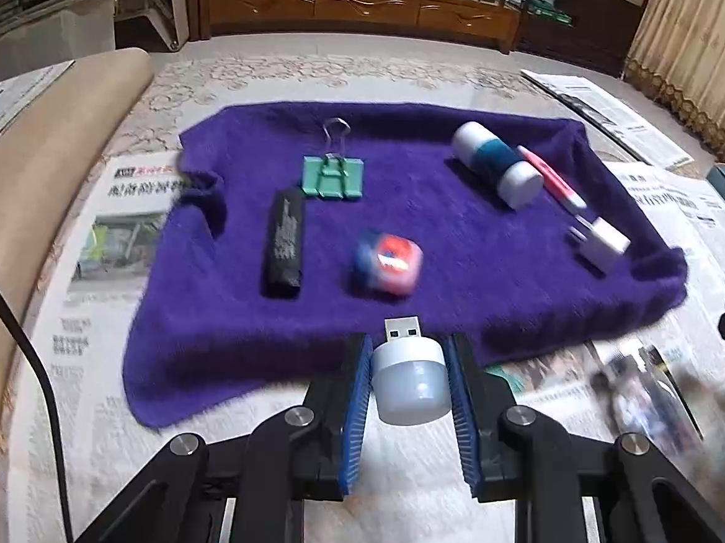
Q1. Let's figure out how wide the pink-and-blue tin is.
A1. 37 millimeters.

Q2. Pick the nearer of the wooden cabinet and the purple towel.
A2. The purple towel.

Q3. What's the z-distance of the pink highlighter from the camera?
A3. 311 millimeters.

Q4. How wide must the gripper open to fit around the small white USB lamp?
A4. 21 millimeters.

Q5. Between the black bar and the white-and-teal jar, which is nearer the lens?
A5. The black bar.

